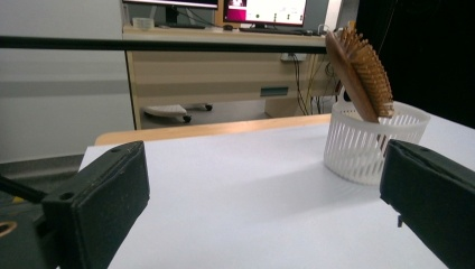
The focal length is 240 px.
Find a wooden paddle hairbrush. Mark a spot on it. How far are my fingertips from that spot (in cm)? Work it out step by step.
Where the fingertips would meet: at (258, 150), depth ≈ 11.4 cm
Wooden paddle hairbrush: at (355, 61), depth ≈ 25.7 cm
Forward = object depth − fingertip depth = 25.7 − 11.4 = 14.3 cm
Right of the fingertips ≈ 11.6 cm
Down from the fingertips ≈ -8.6 cm
Distance = √(forward² + right² + down²) = √(14.3² + 11.6² + (-8.6)²) = 20.3 cm
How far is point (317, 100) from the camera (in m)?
1.819
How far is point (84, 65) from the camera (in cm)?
118.7
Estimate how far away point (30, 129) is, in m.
1.231
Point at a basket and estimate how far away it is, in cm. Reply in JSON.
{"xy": [359, 138], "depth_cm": 31.0}
